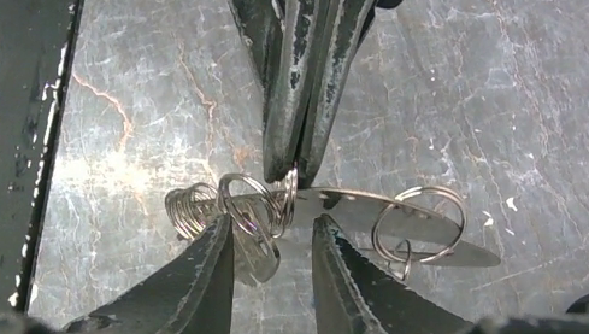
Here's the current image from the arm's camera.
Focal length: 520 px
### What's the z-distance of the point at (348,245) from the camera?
~11.8 cm

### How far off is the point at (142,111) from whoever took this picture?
~39.5 cm

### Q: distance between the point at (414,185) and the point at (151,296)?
~34.0 cm

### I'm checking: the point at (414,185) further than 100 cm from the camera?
No

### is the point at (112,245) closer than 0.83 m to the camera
Yes

